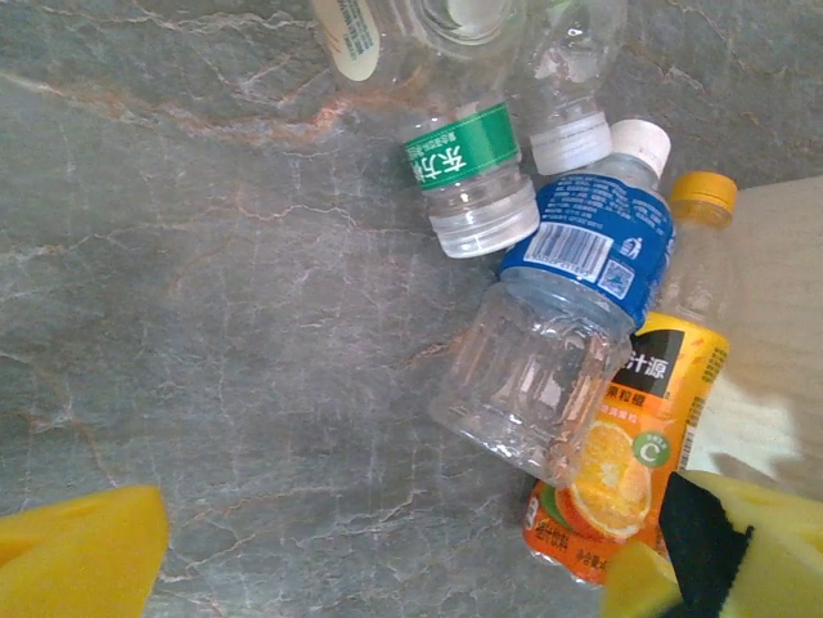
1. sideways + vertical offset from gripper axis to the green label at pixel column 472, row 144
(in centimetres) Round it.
2 centimetres right / 5 centimetres up
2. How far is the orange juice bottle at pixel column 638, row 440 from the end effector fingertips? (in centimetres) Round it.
roughly 17 centimetres
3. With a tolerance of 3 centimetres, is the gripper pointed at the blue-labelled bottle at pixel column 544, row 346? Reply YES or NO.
NO
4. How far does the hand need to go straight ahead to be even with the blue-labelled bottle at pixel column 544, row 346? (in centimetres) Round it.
roughly 10 centimetres
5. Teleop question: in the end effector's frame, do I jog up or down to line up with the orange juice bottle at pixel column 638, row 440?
down
